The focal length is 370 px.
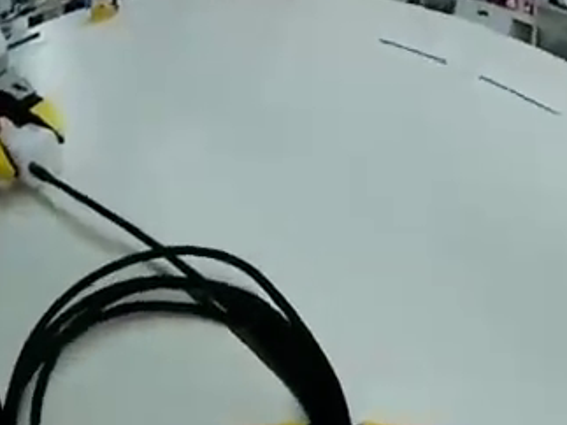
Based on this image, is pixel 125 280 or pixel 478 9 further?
pixel 478 9

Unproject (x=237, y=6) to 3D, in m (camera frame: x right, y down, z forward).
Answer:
(-0.133, -0.540, 0.858)

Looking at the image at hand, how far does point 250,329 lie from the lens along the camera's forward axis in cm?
14.7

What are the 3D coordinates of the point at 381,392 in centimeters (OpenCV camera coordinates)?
(3.6, 6.7, 12.4)

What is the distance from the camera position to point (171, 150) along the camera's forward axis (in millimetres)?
261

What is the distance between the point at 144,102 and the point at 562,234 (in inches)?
14.60

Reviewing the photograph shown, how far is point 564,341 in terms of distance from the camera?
0.438 feet

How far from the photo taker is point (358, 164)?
24.5cm

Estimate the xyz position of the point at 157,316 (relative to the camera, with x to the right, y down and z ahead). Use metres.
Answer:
(-0.057, 0.044, 0.152)

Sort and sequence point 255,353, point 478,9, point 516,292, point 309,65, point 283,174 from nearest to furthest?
point 255,353, point 516,292, point 283,174, point 309,65, point 478,9

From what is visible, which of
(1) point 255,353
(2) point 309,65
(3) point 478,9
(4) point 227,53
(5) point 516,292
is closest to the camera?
(1) point 255,353

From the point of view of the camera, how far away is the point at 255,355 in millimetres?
138

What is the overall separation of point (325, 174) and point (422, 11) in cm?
102.7

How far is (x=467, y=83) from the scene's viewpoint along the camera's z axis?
0.414 meters

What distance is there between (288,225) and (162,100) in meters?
0.221

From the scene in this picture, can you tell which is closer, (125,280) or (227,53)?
(125,280)

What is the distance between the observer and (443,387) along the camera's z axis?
0.124m

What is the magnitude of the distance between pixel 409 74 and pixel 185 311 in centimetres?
38.8

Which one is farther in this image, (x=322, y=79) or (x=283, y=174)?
(x=322, y=79)

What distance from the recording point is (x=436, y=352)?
0.447ft

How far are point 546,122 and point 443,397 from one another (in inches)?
15.07

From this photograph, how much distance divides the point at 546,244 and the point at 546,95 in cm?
38.8

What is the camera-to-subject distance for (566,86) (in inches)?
20.15
